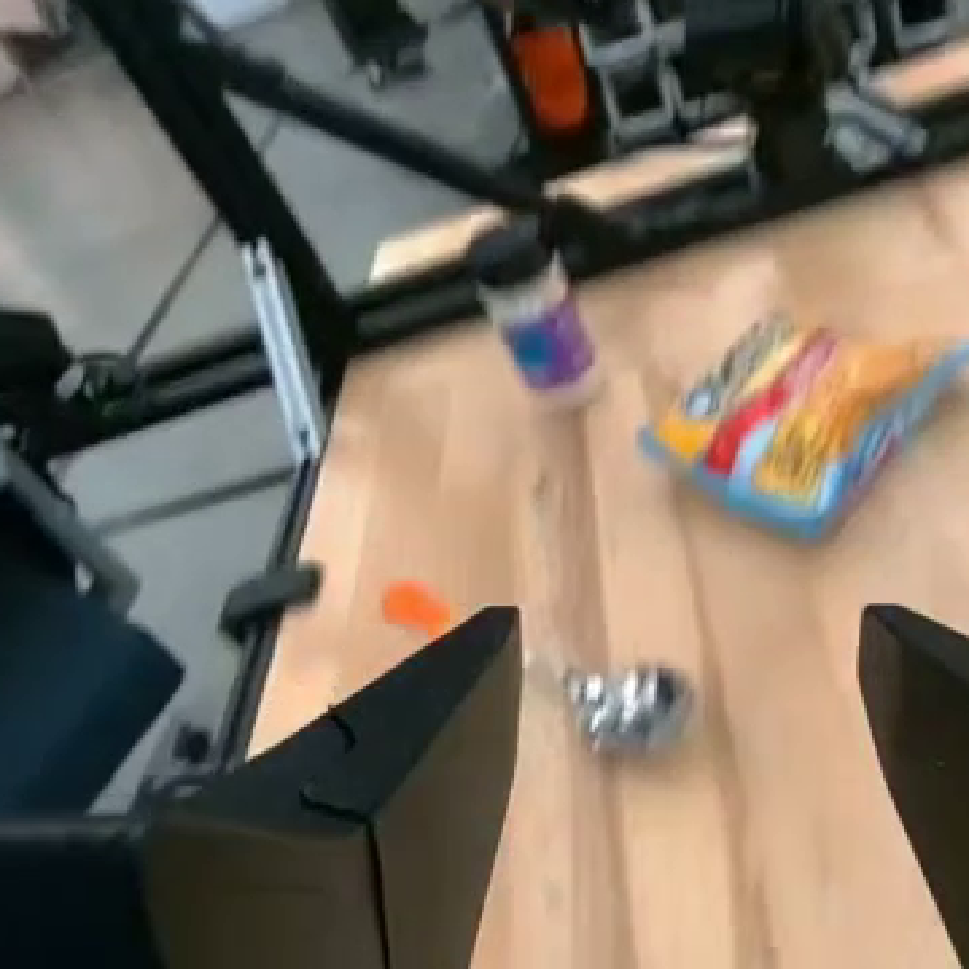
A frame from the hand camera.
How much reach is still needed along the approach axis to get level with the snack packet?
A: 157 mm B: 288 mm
B
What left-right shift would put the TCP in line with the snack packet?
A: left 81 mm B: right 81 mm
B
